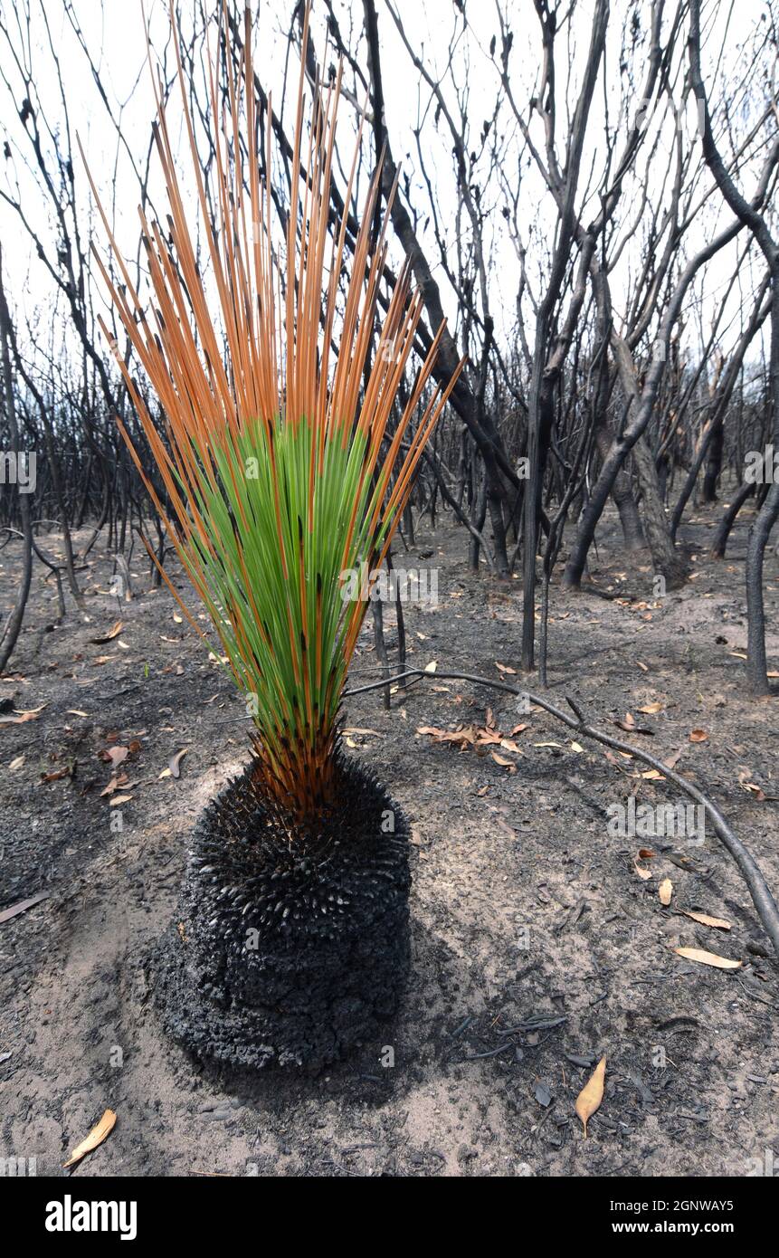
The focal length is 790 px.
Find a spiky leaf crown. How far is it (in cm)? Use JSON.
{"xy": [274, 408], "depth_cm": 83.1}
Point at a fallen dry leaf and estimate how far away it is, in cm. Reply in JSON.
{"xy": [592, 1094], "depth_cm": 101.1}
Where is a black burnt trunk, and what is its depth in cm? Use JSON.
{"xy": [289, 928], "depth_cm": 94.4}
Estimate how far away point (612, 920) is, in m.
1.272
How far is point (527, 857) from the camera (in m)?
1.415
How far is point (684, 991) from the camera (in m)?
1.138
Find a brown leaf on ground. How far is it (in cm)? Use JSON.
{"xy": [707, 957], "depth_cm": 119.4}
